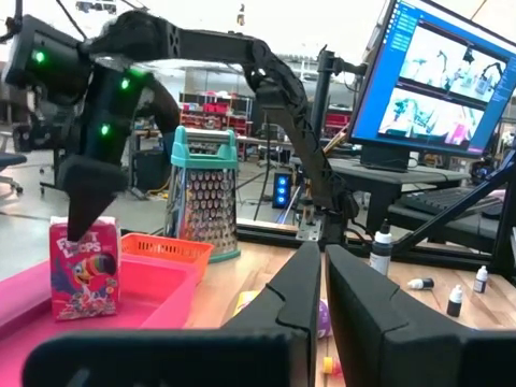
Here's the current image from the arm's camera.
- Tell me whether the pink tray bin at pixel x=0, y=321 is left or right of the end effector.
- left
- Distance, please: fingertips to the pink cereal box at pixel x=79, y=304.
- 406 mm
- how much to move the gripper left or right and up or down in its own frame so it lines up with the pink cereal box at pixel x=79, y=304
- 259 mm left and 201 mm down
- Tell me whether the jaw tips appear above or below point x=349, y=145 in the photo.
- below
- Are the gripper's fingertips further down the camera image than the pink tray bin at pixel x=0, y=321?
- no
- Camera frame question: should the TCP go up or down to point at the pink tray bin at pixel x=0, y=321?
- down
